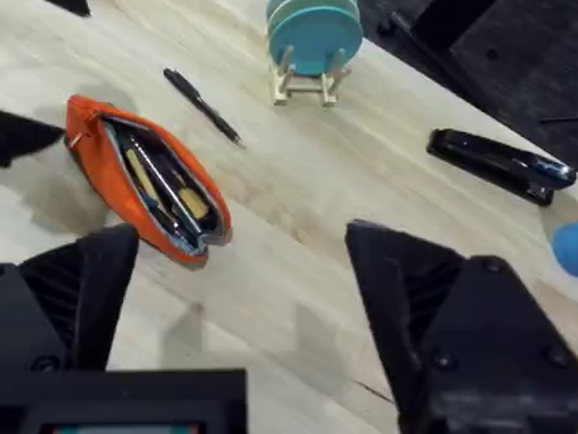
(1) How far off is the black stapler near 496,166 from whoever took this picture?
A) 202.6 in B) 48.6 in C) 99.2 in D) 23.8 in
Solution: D
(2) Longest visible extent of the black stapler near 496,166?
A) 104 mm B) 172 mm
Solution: B
